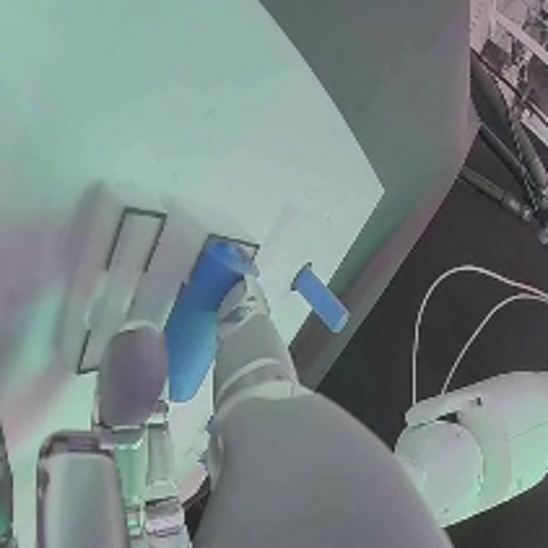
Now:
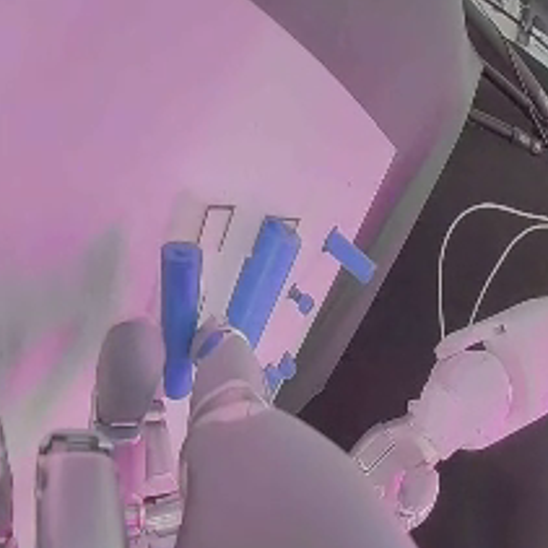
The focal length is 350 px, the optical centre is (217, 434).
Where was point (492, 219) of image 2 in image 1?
[474, 283]
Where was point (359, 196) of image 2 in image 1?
[339, 235]
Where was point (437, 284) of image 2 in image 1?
[411, 342]
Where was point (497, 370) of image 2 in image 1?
[470, 445]
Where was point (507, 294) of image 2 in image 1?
[485, 364]
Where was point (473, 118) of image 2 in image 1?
[464, 176]
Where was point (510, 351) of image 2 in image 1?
[485, 427]
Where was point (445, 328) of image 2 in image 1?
[417, 394]
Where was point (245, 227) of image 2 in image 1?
[181, 245]
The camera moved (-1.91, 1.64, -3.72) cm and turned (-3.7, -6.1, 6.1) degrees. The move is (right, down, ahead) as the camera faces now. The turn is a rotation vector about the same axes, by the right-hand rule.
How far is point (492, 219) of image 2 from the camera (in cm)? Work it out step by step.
Same point in image 1: (474, 283)
Lens distortion: too large to triangulate
Depth ≈ 51.4 cm
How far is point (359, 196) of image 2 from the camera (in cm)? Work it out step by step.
Same point in image 1: (339, 235)
Lens distortion: too large to triangulate
Depth ≈ 27.6 cm
